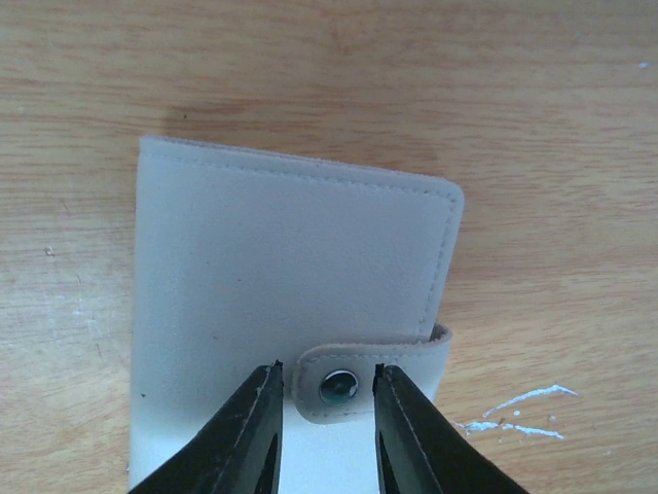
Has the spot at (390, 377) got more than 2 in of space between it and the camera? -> yes
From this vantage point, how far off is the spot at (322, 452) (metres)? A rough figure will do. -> Roughly 0.11 m.
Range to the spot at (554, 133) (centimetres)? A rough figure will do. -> The spot at (554, 133) sits about 11 cm away.
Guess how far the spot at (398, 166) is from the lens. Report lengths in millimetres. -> 107 mm.
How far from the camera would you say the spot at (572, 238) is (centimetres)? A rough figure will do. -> I'd estimate 13 cm.
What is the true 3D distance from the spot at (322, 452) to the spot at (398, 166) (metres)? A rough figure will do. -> Straight line: 0.08 m.
